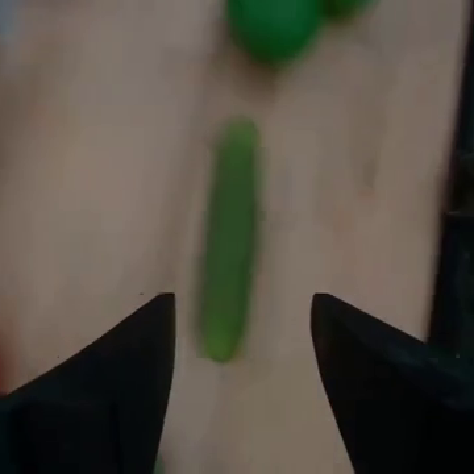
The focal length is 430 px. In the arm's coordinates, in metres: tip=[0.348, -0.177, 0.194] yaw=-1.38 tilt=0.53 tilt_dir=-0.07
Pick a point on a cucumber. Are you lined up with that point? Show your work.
Cucumber: at (232, 237)
Going straight down, the gripper lands at: (182, 313)
Offset right in the picture ≈ 0.030 m
Offset up in the picture ≈ 0.050 m
Picture right, in the arm's axes = (cos(yaw), sin(yaw)) = (cos(-1.38), sin(-1.38)) = (0.190, -0.982)
Picture up, in the arm's axes = (-sin(yaw), cos(yaw)) = (0.982, 0.190)
Move = offset right × picture right + offset up × picture up = 0.030 × (0.190, -0.982) + 0.050 × (0.982, 0.190) = (0.055, -0.020) m
New position = tip + move = (0.348, -0.177) + (0.055, -0.020) = (0.403, -0.197) m
Distance to move = √(0.055² + (-0.020)²) = 0.059 m
Lined up (within 0.02 m)? 0.059 ≥ 0.02, so no
